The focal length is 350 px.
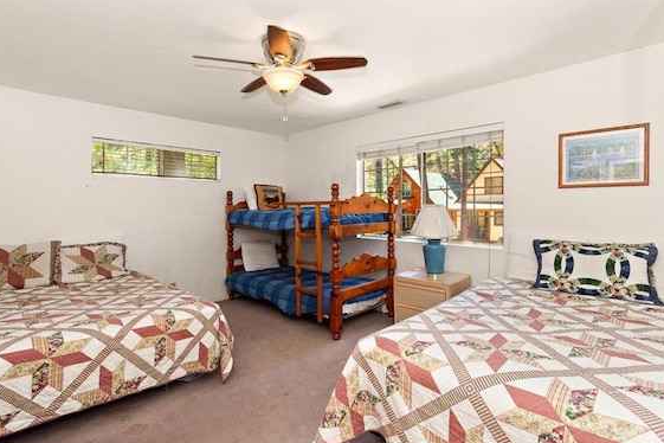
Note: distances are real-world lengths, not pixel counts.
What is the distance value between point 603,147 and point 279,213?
109 inches

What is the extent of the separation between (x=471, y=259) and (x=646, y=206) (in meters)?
1.28

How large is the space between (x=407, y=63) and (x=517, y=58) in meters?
0.79

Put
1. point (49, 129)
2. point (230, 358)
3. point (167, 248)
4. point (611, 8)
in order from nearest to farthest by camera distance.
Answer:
point (611, 8)
point (230, 358)
point (49, 129)
point (167, 248)

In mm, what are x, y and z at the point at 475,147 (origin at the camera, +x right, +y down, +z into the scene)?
(1360, -707, 3305)

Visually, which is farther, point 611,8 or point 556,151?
point 556,151

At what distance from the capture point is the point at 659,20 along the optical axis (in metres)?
2.03

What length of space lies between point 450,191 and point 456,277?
91 centimetres

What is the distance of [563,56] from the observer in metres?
2.48

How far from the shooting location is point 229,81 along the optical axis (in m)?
2.86

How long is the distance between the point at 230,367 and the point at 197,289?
2018 millimetres

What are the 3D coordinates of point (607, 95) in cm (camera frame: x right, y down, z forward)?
(199, -91, 252)

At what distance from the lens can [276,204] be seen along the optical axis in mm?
4298

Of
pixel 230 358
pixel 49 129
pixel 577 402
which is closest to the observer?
pixel 577 402

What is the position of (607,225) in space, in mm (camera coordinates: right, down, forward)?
(2000, 27, 2554)

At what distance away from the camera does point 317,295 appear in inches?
131

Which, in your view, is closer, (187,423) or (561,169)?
(187,423)

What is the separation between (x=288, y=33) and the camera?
6.38ft

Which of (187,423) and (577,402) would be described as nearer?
(577,402)

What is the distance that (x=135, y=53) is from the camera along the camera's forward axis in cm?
233

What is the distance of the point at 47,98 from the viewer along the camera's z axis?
3155mm

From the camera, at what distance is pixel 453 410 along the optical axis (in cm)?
132

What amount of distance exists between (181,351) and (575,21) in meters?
3.14
